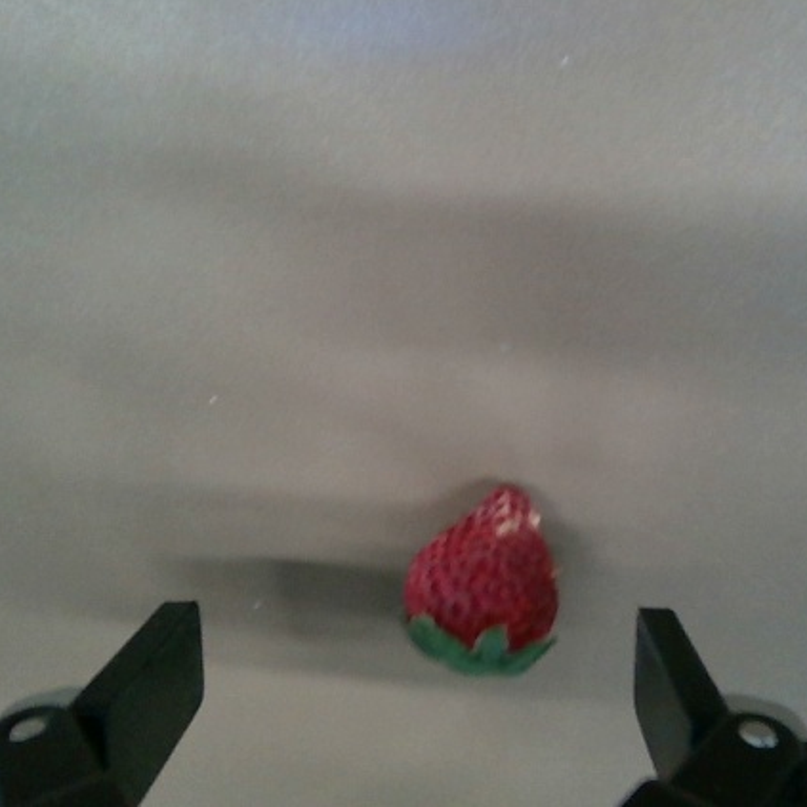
Is the breadth of the strawberry located at (479,582) smaller than 3 in? Reply YES or NO.
=> YES
Give me the depth of the strawberry located at (479,582).
=> 5.7 in
